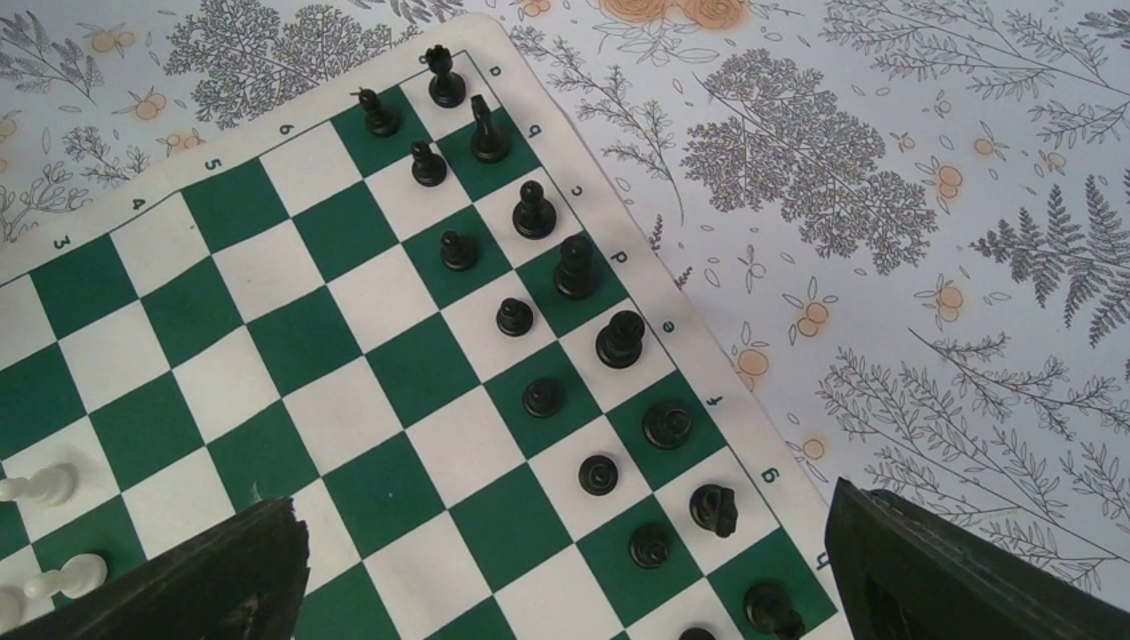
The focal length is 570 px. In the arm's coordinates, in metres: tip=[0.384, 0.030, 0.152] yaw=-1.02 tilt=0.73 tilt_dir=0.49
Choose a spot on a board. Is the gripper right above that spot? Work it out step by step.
Board: at (252, 350)
Spot straight below the gripper: (566, 506)
Error right in the image ≈ -0.134 m
Error up in the image ≈ 0.064 m
Image right, in the arm's axes = (cos(yaw), sin(yaw)) = (cos(-1.02), sin(-1.02)) = (0.523, -0.852)
Image up, in the arm's axes = (-sin(yaw), cos(yaw)) = (0.852, 0.523)
Move = error right · image right + error up · image up = -0.134 · (0.523, -0.852) + 0.064 · (0.852, 0.523) = (-0.016, 0.148) m
Target = tip + move = (0.384, 0.030) + (-0.016, 0.148) = (0.368, 0.178) m
Distance to move = √((-0.016)² + 0.148²) = 0.149 m
Lined up (within 0.02 m)? 0.149 ≥ 0.02, so no
